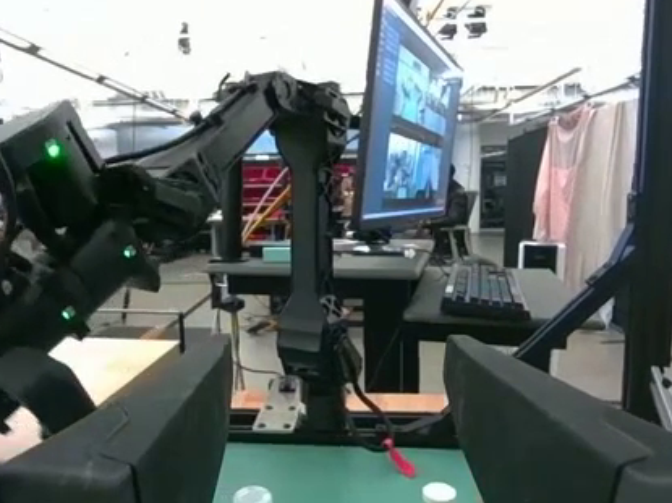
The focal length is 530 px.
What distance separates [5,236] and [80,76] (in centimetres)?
503.1

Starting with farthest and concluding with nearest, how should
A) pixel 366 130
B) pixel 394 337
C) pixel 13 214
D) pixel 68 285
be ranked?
1. pixel 394 337
2. pixel 366 130
3. pixel 68 285
4. pixel 13 214

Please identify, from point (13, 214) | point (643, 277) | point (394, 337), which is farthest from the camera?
point (394, 337)

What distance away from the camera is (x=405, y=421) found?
66.1 centimetres

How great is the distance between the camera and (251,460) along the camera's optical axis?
1.910 ft

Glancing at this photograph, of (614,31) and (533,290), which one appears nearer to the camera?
(533,290)

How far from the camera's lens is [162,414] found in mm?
68

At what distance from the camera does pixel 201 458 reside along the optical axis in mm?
82

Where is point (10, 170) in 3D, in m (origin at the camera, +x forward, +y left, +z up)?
(0.282, 0.184, 0.046)

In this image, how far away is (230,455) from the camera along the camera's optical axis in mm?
590

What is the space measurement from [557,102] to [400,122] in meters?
4.259

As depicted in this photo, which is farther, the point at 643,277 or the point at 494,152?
the point at 494,152

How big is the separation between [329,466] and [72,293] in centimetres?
36.4

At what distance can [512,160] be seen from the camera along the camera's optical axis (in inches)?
187.31

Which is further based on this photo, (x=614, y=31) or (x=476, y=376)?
(x=614, y=31)

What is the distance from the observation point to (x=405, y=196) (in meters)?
1.169

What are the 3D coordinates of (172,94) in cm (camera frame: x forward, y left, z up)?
(463.3, 147.5, 141.1)

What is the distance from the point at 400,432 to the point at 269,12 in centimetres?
426.0

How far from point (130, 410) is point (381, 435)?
1.921ft

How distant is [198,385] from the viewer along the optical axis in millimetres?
79

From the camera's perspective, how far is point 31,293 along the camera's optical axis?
296mm

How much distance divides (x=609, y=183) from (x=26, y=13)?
14.561 ft

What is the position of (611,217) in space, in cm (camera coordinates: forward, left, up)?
(394.7, -197.6, 24.3)
